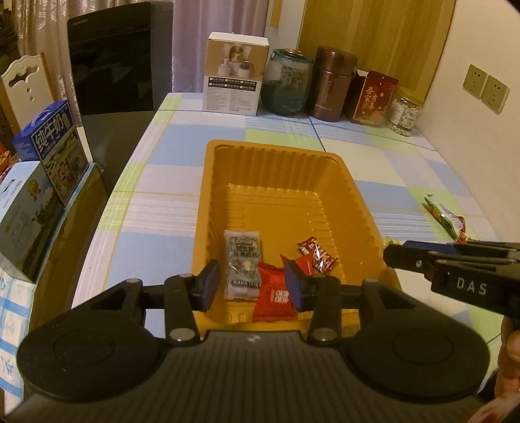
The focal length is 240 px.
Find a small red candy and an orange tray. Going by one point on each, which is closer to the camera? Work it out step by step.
Small red candy: pixel (317, 255), depth ≈ 29.2 cm
Orange tray: pixel (279, 156), depth ≈ 36.3 cm
Depths: 29.2 < 36.3
Closer to the camera: small red candy
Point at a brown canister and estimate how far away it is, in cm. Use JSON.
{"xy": [333, 88], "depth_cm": 54.7}
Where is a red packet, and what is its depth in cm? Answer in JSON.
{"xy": [275, 298], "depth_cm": 22.7}
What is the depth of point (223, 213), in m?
0.325
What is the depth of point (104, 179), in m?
0.900
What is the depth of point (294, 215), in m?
0.356
